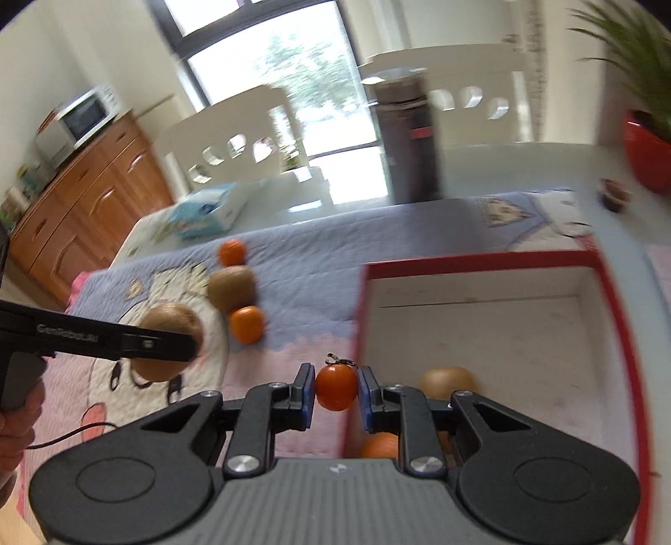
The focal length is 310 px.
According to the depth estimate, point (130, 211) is 1.42 m from the camera.
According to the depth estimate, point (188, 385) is 0.33 m from the camera.
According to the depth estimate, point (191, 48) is 1.23 m from the camera.
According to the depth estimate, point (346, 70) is 1.46 m from the camera.
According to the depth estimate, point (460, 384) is 0.20 m from the camera.
